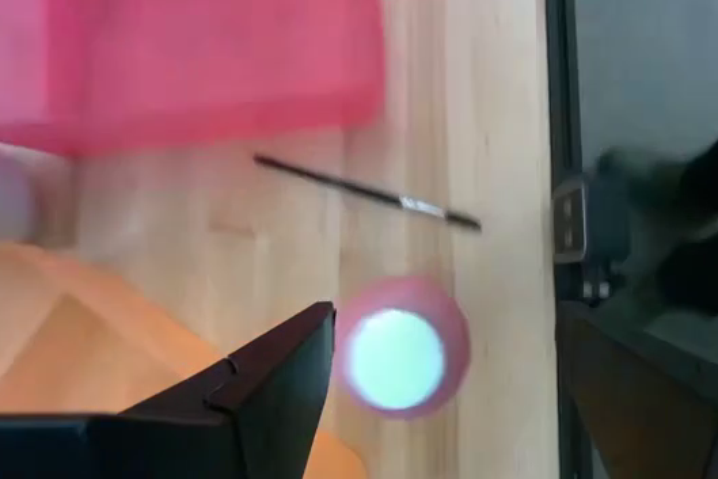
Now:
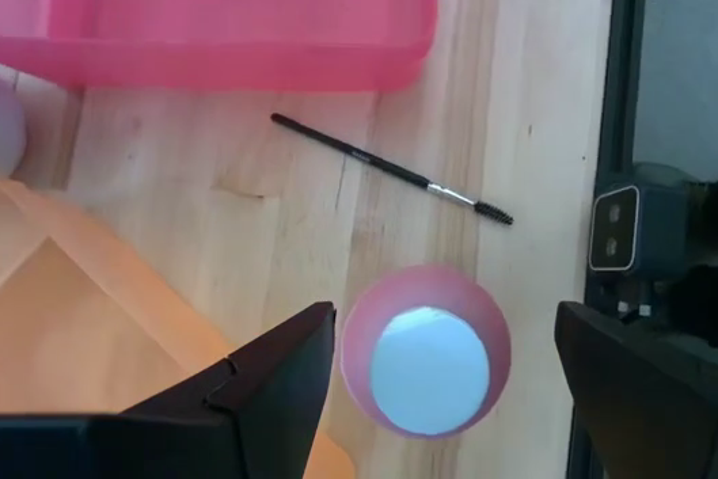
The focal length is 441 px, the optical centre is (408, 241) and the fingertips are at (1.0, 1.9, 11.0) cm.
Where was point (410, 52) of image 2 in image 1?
[370, 87]
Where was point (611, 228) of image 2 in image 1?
[566, 223]
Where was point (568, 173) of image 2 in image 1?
[526, 176]
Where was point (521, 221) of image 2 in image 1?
[489, 225]
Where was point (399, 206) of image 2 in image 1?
[378, 224]
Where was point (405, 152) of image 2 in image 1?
[376, 174]
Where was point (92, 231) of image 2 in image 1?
[104, 281]
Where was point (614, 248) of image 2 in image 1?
[570, 240]
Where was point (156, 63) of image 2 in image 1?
[146, 127]
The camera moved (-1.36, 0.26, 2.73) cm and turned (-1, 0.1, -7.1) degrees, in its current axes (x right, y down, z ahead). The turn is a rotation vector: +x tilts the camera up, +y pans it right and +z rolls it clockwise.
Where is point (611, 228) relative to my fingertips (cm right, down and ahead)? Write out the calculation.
Same point in image 1: (566, 223)
Lens distortion: small
Corrected for the turn = (566, 223) rotated by (1, -0.1, 7.1) degrees = (567, 235)
Disparity in x = 567 - 611 = -44 px
Pixels from centre = 567 - 408 = 159 px
Depth = (focal length * move right - pixels from centre * move ahead) / disparity = (441 * (-1.36) - 159 * 2.73) / (-44) = (-599.76 - 434.07) / (-44) = -1033.83 / (-44) = 23.5 cm
Right of the camera = (x - centre x) * depth / focal length = (611 - 408) * 23.5 / 441 = 10.8 cm
Down from the camera = (y - centre y) * depth / focal length = (228 - 241) * 23.5 / 441 = -0.7 cm
Offset = (right, down, depth) - fingertips = (10.8, -0.7, 23.5) - (1.0, 1.9, 11.0) = (9.8, -2.6, 12.5) cm
Between the fingers? no
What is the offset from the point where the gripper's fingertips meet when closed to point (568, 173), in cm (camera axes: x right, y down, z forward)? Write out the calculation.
Same point in image 1: (526, 176)
Lens distortion: small
Corrected for the turn = (526, 176) rotated by (1, -0.1, 7.1) degrees = (533, 183)
Disparity in x = 533 - 568 = -35 px
Pixels from centre = 533 - 408 = 125 px
Depth = (focal length * move right - pixels from centre * move ahead) / disparity = (441 * (-1.36) - 125 * 2.73) / (-35) = (-599.76 - 341.25) / (-35) = -941.01 / (-35) = 26.9 cm
Right of the camera = (x - centre x) * depth / focal length = (568 - 408) * 26.9 / 441 = 9.8 cm
Down from the camera = (y - centre y) * depth / focal length = (173 - 241) * 26.9 / 441 = -4.1 cm
Offset = (right, down, depth) - fingertips = (9.8, -4.1, 26.9) - (1.0, 1.9, 11.0) = (8.8, -6.0, 15.9) cm
Between the fingers? no
